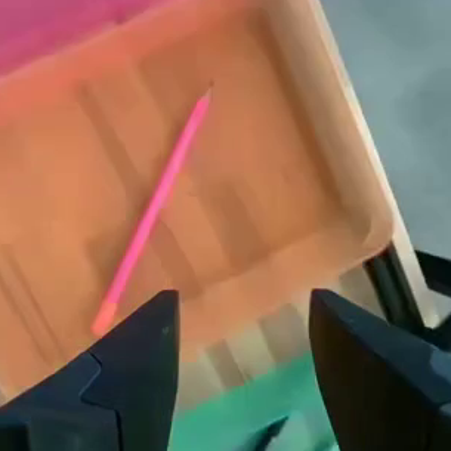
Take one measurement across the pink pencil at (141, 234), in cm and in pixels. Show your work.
Real span ~ 18.6 cm
Opposite edges: (96, 334), (206, 92)
Apparent span = sqrt((206 - 96)**2 + (334 - 92)**2) = 266 px
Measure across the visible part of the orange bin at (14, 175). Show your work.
Real span ~ 20.9 cm
Opposite edges: (71, 49), (206, 345)
Apparent span = sqrt((206 - 71)**2 + (345 - 49)**2) = 325 px
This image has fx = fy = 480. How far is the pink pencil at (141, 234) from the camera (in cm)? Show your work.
Distance from the camera = focal length * real span / apparent span = 480 * 18.6 / 266 = 33.6 cm
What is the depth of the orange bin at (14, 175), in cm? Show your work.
Distance from the camera = focal length * real span / apparent span = 480 * 20.9 / 325 = 30.9 cm
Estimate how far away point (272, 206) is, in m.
0.356
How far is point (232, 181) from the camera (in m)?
0.347
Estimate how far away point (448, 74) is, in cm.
133.6
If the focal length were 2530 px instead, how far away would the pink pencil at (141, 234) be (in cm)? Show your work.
Distance from the camera = focal length * real span / apparent span = 2530 * 18.6 / 266 = 176.9 cm
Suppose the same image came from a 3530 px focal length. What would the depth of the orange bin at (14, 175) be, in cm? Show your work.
Distance from the camera = focal length * real span / apparent span = 3530 * 20.9 / 325 = 227.0 cm
